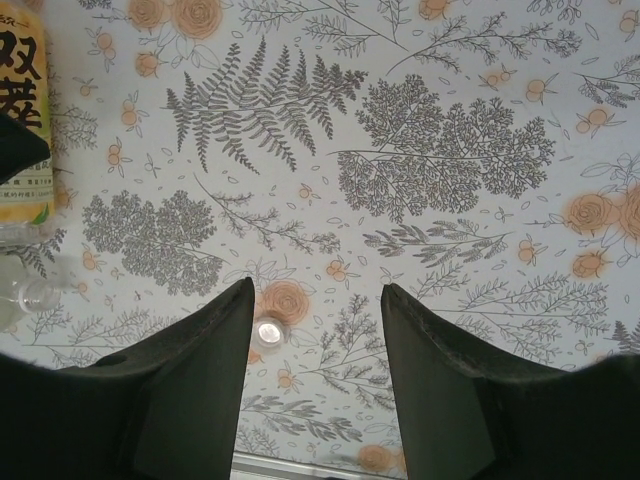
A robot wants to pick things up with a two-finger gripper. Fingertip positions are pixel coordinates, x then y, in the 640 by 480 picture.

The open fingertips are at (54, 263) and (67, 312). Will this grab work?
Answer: Yes

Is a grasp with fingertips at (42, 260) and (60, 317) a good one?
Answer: Yes

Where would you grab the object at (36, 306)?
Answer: [[51, 263], [58, 313]]

